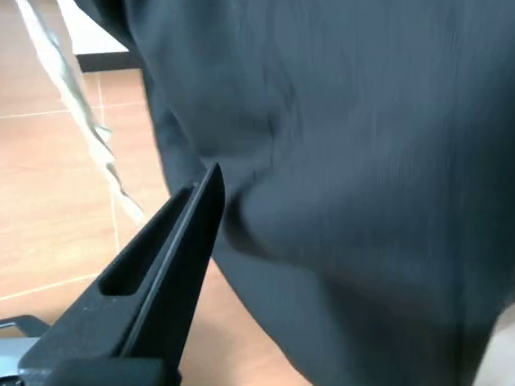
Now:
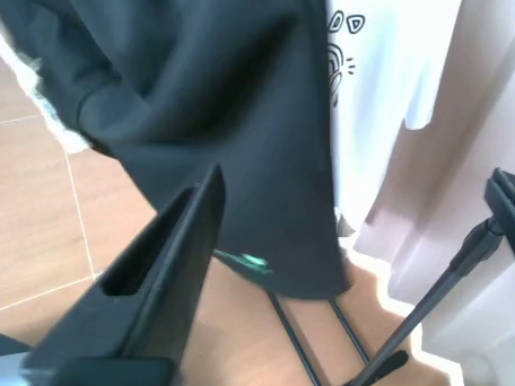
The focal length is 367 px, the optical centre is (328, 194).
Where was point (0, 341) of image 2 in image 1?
[32, 323]
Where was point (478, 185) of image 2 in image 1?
hidden
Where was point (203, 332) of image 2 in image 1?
[218, 335]
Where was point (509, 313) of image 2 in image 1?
out of view
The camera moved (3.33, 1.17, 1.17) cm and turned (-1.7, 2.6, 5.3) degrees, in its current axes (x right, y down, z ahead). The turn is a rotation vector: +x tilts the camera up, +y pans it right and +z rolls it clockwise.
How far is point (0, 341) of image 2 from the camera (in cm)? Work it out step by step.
In image 1: (32, 323)
Lens distortion: too large to triangulate
Depth by eye ≈ 76.1 cm
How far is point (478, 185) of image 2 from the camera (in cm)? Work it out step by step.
In image 1: hidden, so can't triangulate
Depth by eye ≈ 75.1 cm
